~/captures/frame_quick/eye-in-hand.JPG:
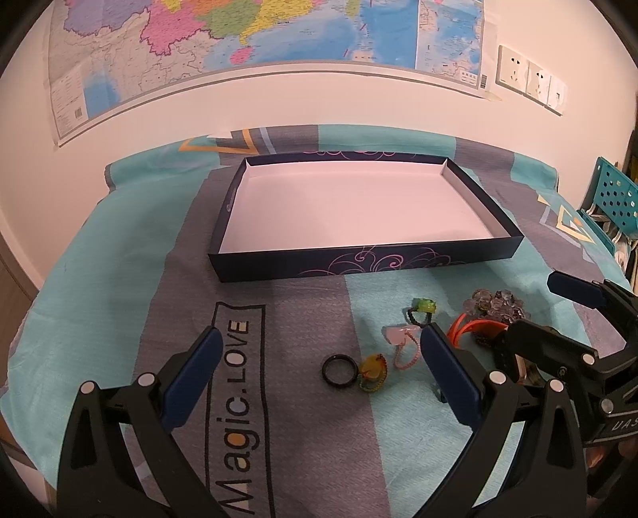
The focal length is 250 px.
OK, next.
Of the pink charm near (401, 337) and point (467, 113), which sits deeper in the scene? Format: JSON {"result": "point (467, 113)"}
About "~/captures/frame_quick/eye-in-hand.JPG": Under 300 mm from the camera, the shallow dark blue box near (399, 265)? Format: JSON {"result": true}
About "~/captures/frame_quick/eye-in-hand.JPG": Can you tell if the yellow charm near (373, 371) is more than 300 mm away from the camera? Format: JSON {"result": false}
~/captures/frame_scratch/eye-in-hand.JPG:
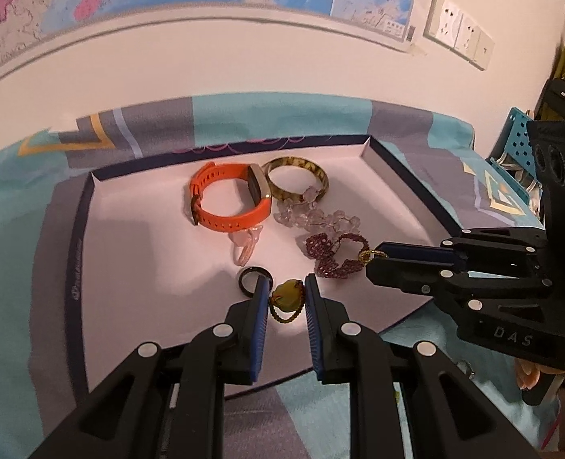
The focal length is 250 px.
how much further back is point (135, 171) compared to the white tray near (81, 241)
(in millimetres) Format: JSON {"result_mm": 53}
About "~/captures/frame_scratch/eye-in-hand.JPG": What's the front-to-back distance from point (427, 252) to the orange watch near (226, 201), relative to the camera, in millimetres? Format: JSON {"result_mm": 72}
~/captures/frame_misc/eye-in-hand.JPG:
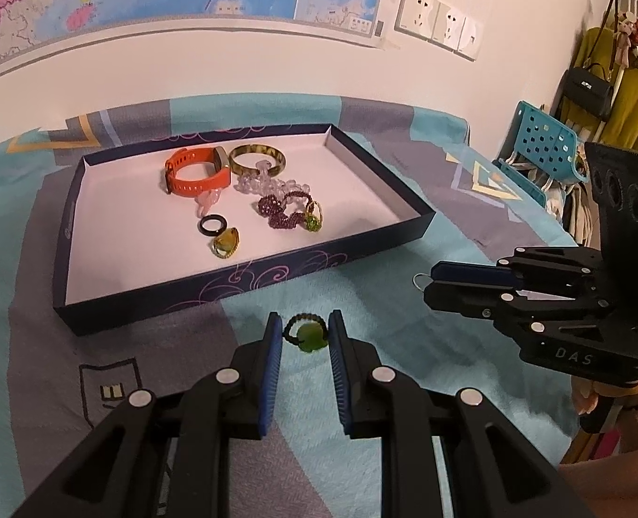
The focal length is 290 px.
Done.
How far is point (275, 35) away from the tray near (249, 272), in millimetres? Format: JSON {"result_mm": 329}
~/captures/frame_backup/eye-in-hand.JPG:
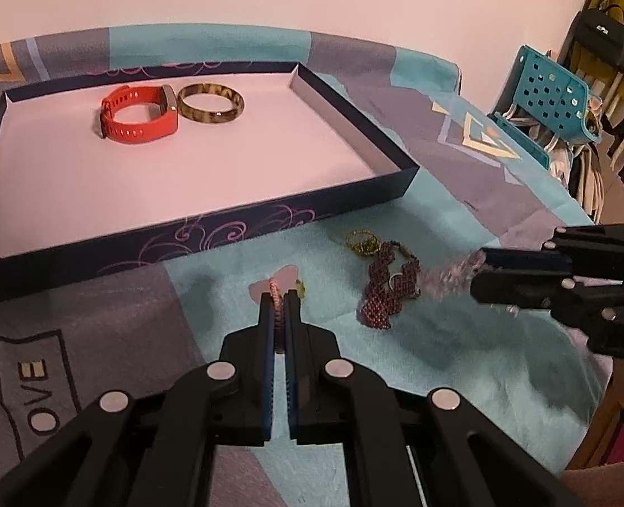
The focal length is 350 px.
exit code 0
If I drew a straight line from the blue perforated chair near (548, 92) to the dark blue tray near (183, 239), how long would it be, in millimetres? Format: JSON {"result_mm": 944}
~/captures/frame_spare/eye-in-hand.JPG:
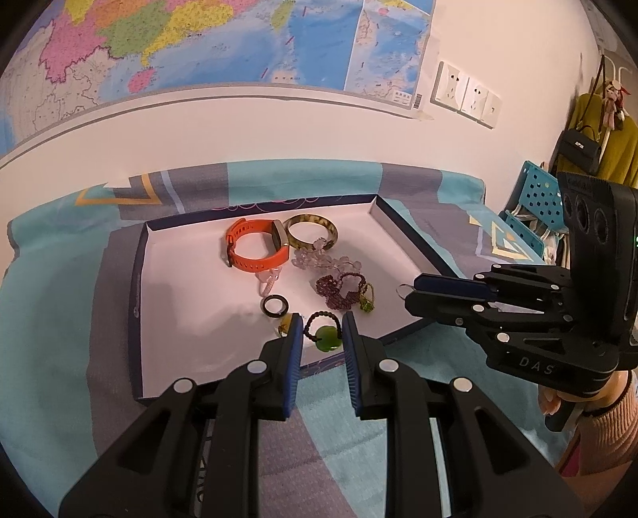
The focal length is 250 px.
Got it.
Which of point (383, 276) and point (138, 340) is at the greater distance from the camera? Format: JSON {"result": "point (383, 276)"}
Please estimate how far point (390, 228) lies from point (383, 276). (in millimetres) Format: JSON {"result_mm": 86}
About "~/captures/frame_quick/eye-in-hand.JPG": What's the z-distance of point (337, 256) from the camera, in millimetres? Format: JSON {"result_mm": 180}
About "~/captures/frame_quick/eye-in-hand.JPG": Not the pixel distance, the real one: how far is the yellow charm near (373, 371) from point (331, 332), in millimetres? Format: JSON {"result_mm": 42}
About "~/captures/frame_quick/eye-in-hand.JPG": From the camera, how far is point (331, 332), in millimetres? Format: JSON {"result_mm": 163}
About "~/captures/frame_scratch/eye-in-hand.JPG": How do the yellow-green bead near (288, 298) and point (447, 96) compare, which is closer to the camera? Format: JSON {"result": "yellow-green bead near (288, 298)"}
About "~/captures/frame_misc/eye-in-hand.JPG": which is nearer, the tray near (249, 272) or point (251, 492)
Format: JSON {"result": "point (251, 492)"}
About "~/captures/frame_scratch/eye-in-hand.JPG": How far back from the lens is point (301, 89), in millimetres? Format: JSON {"result_mm": 289}
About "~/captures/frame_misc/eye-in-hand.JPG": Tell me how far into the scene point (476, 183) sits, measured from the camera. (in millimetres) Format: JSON {"result_mm": 401}
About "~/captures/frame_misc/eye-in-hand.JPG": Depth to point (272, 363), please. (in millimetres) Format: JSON {"result_mm": 91}
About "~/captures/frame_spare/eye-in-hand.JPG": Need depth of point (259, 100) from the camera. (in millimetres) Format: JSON {"result_mm": 265}
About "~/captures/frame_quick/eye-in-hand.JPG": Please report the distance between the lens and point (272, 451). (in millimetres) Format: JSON {"result_mm": 104}
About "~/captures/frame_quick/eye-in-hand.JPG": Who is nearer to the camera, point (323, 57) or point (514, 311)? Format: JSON {"result": "point (514, 311)"}
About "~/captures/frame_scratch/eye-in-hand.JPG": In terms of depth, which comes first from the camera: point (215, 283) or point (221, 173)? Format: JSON {"result": "point (215, 283)"}
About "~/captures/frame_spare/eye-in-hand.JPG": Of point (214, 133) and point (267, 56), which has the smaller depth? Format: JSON {"result": "point (267, 56)"}
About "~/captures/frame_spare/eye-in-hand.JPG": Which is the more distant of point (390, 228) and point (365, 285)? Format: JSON {"result": "point (390, 228)"}
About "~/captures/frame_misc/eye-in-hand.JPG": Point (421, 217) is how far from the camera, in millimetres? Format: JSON {"result_mm": 236}
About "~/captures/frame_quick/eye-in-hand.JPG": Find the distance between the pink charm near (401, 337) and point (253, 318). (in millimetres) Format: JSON {"result_mm": 106}
